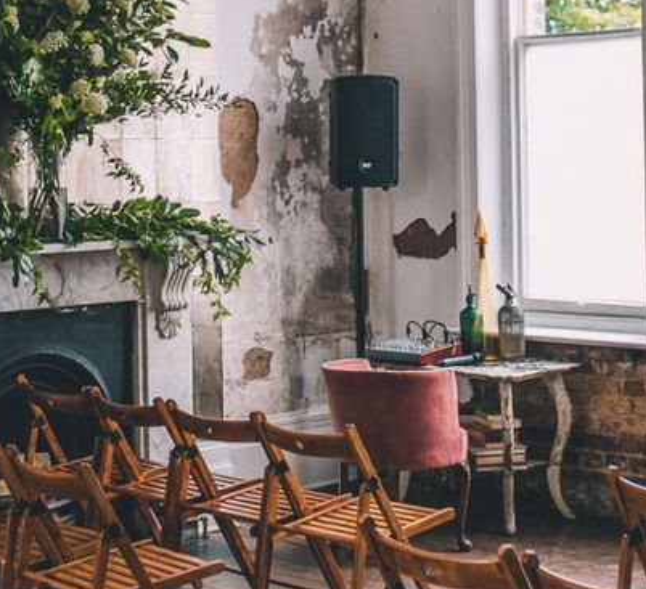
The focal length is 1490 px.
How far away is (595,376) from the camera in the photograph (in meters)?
7.84

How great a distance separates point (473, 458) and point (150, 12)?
273cm

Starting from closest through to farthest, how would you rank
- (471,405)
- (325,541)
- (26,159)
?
(325,541) → (26,159) → (471,405)

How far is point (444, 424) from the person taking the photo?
707cm

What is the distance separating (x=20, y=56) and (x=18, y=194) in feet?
2.53

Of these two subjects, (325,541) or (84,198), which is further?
(84,198)

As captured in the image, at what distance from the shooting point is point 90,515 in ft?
18.5

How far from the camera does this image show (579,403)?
792 cm

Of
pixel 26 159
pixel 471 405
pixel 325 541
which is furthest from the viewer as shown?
pixel 471 405

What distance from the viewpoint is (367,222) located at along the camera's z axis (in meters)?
8.88

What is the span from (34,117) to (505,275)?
3.05 meters

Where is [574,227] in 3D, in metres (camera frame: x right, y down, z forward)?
(1.39, -0.37, 8.29)

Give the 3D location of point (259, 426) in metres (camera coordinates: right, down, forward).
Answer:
(-0.23, 0.47, 5.32)

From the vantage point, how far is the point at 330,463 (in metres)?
8.77

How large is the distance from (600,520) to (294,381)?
6.27 feet

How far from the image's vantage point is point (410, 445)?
22.9ft

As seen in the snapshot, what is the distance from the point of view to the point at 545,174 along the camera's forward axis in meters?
8.44

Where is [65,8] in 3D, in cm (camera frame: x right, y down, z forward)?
(-117, -129, 679)

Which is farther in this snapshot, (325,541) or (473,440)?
(473,440)

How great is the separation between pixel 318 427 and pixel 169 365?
1.47 meters

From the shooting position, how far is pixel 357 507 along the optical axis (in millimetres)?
5482

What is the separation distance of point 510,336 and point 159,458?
197cm

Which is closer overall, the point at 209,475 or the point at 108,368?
the point at 209,475
